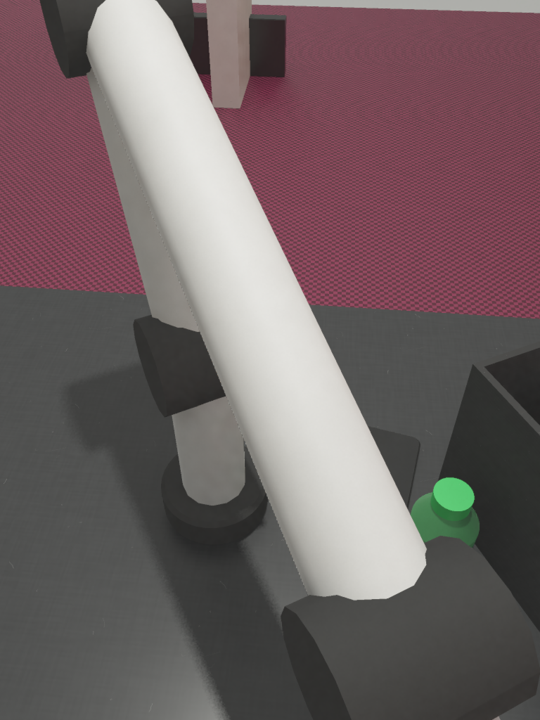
Say the depth of the point at (141, 57). Answer: 14.5 inches
For my depth test, please say which of the point at (493, 470) and the point at (181, 309) is the farther object. Answer: the point at (493, 470)
The point at (181, 309) to the point at (493, 470), how far? Answer: 11.1 inches
Work out how far the point at (359, 603) is from the point at (141, 57). Answer: 12.0 inches
The point at (359, 603) is how far from the camera? Answer: 10.4 inches
How far back from the lens is the point at (319, 199)? Answer: 103.6 inches
